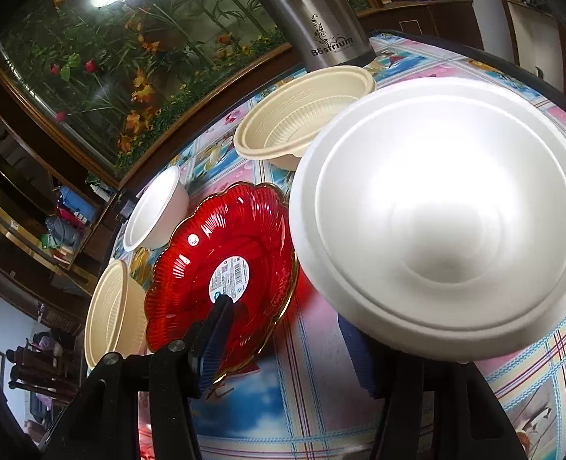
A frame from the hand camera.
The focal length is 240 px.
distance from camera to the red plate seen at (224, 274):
18.6 cm
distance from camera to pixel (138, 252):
33.4 cm
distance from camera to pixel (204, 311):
17.5 cm
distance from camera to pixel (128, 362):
6.7 cm
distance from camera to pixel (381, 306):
6.9 cm
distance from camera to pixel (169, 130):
102.7 cm
